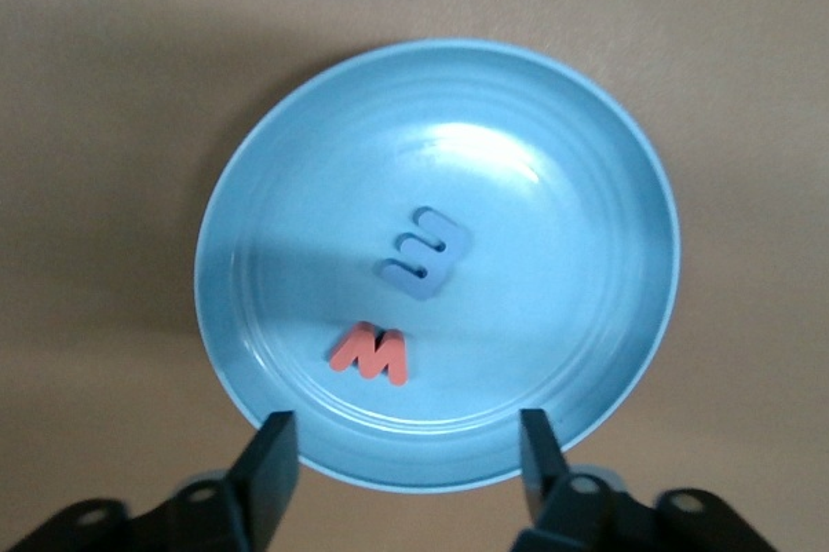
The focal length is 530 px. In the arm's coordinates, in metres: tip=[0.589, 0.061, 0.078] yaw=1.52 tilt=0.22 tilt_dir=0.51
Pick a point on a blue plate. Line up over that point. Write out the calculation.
Blue plate: pixel (450, 197)
Where the gripper would land: (396, 317)
Error right in the image ≈ 0.025 m
Error up in the image ≈ 0.053 m
Image right, in the arm's axes = (cos(yaw), sin(yaw)) = (cos(1.52), sin(1.52)) = (0.051, 0.999)
Image up, in the arm's axes = (-sin(yaw), cos(yaw)) = (-0.999, 0.051)
Move = error right · image right + error up · image up = 0.025 · (0.051, 0.999) + 0.053 · (-0.999, 0.051) = (-0.052, 0.028) m
Goal = tip + move = (0.589, 0.061) + (-0.052, 0.028) = (0.537, 0.089) m
Length of the move = √((-0.052)² + 0.028²) = 0.059 m
Lined up already (within 0.02 m)? 0.059 ≥ 0.02, so no
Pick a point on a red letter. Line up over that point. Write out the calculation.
Red letter: pixel (360, 348)
Where the gripper would land: (396, 317)
Error right in the image ≈ -0.016 m
Error up in the image ≈ -0.012 m
Image right, in the arm's axes = (cos(yaw), sin(yaw)) = (cos(1.52), sin(1.52)) = (0.051, 0.999)
Image up, in the arm's axes = (-sin(yaw), cos(yaw)) = (-0.999, 0.051)
Move = error right · image right + error up · image up = -0.016 · (0.051, 0.999) + (-0.012) · (-0.999, 0.051) = (0.011, -0.017) m
Goal = tip + move = (0.589, 0.061) + (0.011, -0.017) = (0.600, 0.044) m
Length of the move = √(0.011² + (-0.017)²) = 0.02025 m
Lined up already (within 0.02 m)? 0.02025 ≥ 0.02, so no
